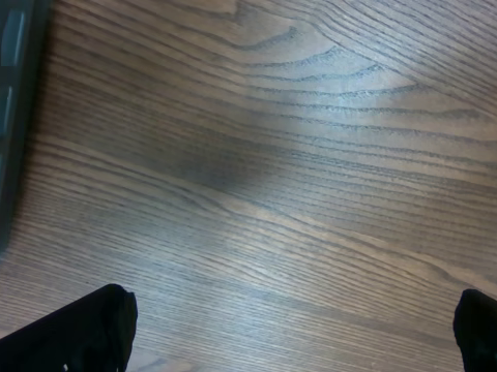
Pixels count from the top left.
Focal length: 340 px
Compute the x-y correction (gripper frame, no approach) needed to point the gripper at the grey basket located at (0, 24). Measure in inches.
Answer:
left by 4.9in, then up by 2.8in
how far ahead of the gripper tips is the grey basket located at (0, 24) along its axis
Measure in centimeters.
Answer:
roughly 8.9cm
